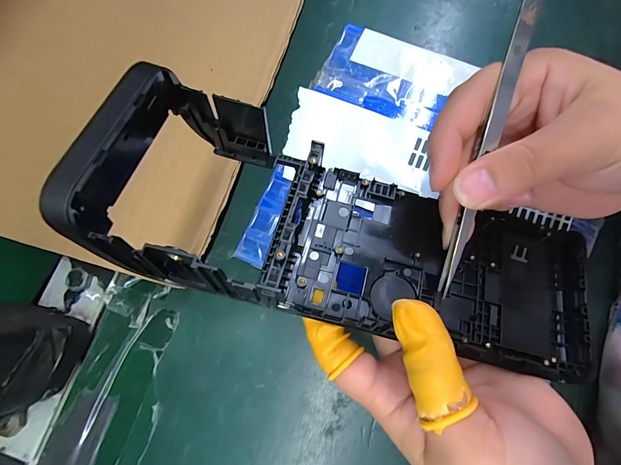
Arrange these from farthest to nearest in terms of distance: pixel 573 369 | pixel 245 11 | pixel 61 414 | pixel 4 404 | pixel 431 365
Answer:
1. pixel 245 11
2. pixel 61 414
3. pixel 4 404
4. pixel 573 369
5. pixel 431 365

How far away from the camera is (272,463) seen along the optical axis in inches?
7.82

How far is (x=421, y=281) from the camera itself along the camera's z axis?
0.153 metres

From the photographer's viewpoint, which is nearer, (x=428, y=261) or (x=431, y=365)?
(x=431, y=365)

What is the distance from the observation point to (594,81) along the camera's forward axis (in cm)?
12.1

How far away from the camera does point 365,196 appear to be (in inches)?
6.67

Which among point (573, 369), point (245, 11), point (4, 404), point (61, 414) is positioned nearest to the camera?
point (573, 369)

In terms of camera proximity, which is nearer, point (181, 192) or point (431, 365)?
point (431, 365)

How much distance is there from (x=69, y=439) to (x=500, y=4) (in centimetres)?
41.8

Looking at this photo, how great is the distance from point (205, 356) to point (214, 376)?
1.3cm

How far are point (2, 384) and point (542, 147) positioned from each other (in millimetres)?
257

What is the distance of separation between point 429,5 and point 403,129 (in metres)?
0.117

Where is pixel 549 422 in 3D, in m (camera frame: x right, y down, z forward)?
(0.095, 0.076, 0.123)

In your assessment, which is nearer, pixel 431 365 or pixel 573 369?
pixel 431 365

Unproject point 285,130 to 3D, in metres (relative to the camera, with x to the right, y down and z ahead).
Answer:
(-0.015, -0.069, 0.234)

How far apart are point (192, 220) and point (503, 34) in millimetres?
266

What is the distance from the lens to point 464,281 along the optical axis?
152mm

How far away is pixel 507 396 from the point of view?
13.3cm

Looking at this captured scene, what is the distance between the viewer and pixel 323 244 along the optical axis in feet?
0.515

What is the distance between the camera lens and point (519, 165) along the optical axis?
11.9cm

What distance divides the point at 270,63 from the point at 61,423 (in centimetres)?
26.6

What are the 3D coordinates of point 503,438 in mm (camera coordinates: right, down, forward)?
(61, 65, 99)

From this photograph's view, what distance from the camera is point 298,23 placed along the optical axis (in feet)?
0.849
